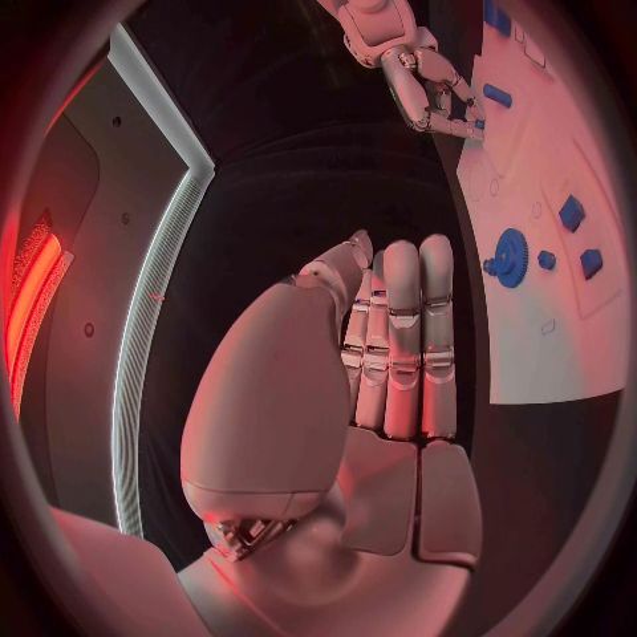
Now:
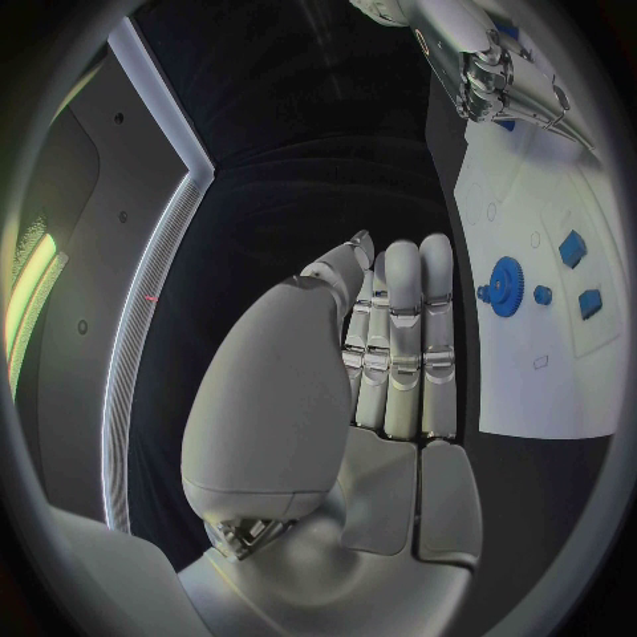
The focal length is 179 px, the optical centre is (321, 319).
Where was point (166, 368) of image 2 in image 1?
[174, 365]
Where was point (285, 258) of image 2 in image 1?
[290, 247]
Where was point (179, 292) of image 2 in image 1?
[185, 289]
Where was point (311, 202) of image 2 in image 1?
[313, 190]
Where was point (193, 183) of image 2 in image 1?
[193, 181]
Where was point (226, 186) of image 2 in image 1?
[226, 181]
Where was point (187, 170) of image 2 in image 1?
[188, 168]
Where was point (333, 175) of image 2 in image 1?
[335, 163]
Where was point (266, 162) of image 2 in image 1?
[266, 154]
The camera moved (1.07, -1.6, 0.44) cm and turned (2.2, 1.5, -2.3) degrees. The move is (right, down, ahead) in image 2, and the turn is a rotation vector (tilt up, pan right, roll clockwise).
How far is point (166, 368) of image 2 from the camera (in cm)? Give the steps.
Match in image 1: (174, 365)
Lens distortion: too large to triangulate
Estimated depth ~ 91.6 cm
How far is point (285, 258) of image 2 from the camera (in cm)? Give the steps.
Match in image 1: (290, 247)
Lens distortion: too large to triangulate
Estimated depth ~ 79.0 cm
